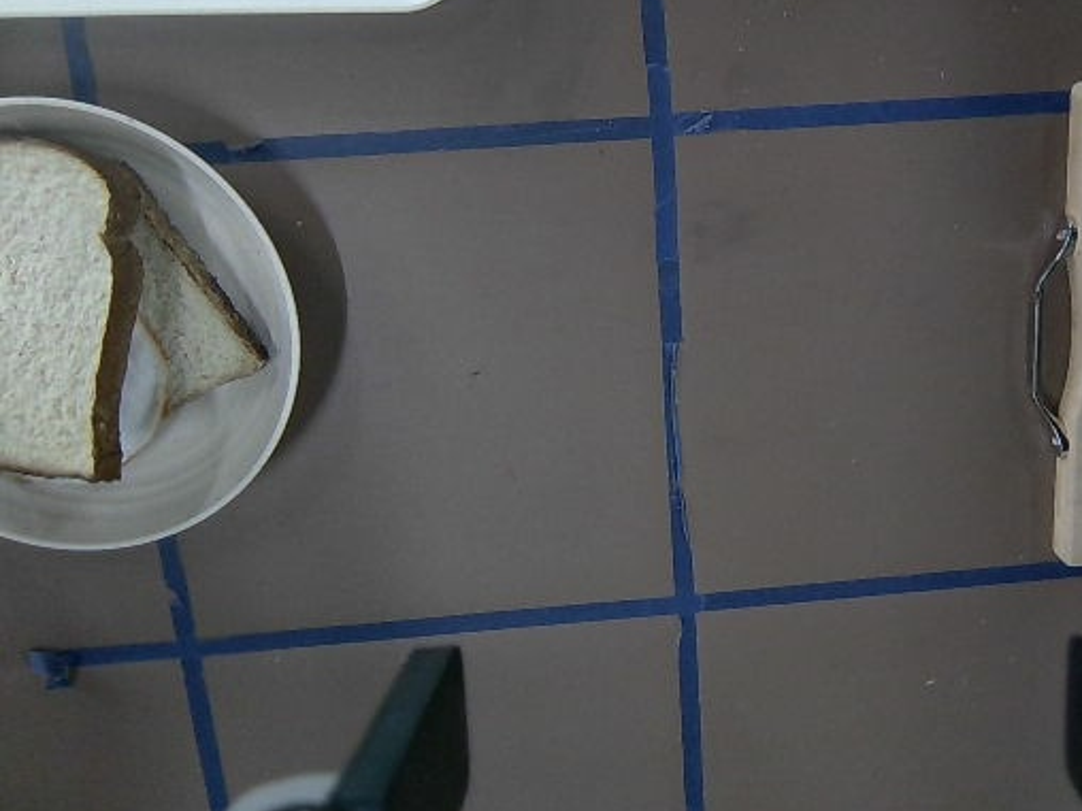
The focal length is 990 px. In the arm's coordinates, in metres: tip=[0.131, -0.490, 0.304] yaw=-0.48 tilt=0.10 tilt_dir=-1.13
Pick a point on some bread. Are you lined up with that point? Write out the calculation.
Bread: pixel (69, 209)
Spot straight below the gripper: (661, 320)
Gap right in the image ≈ -0.240 m
Gap up in the image ≈ 0.060 m
Image right, in the arm's axes = (cos(yaw), sin(yaw)) = (cos(-0.48), sin(-0.48)) = (0.887, -0.462)
Image up, in the arm's axes = (-sin(yaw), cos(yaw)) = (0.462, 0.887)
Move = gap right × image right + gap up × image up = -0.240 × (0.887, -0.462) + 0.060 × (0.462, 0.887) = (-0.185, 0.164) m
Goal = tip + move = (0.131, -0.490) + (-0.185, 0.164) = (-0.054, -0.326) m
Length of the move = √((-0.185)² + 0.164²) = 0.247 m
Lined up (within 0.02 m)? 0.247 ≥ 0.02, so no
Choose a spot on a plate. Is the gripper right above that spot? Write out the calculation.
Plate: pixel (197, 460)
Spot straight below the gripper: (661, 320)
Gap right in the image ≈ -0.214 m
Gap up in the image ≈ -0.057 m
Image right, in the arm's axes = (cos(yaw), sin(yaw)) = (cos(-0.48), sin(-0.48)) = (0.887, -0.462)
Image up, in the arm's axes = (-sin(yaw), cos(yaw)) = (0.462, 0.887)
Move = gap right × image right + gap up × image up = -0.214 × (0.887, -0.462) + (-0.057) × (0.462, 0.887) = (-0.216, 0.048) m
Goal = tip + move = (0.131, -0.490) + (-0.216, 0.048) = (-0.085, -0.442) m
Length of the move = √((-0.216)² + 0.048²) = 0.221 m
Lined up (within 0.02 m)? 0.221 ≥ 0.02, so no
